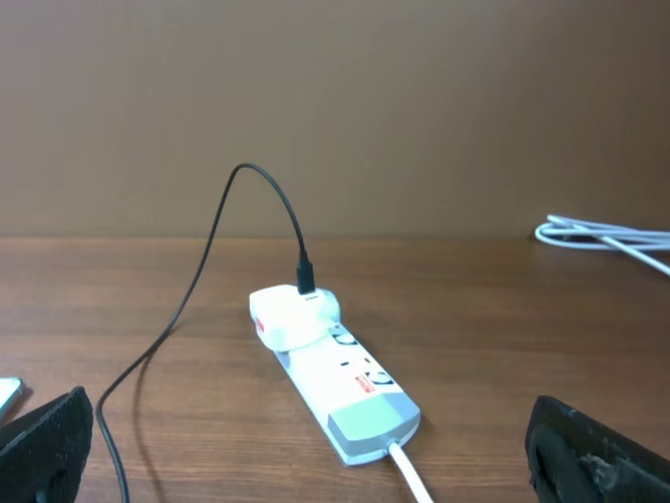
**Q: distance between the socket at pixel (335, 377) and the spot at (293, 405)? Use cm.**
About 4.1 cm apart.

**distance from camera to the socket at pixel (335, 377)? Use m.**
0.346 m.

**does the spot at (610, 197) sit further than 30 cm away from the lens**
yep

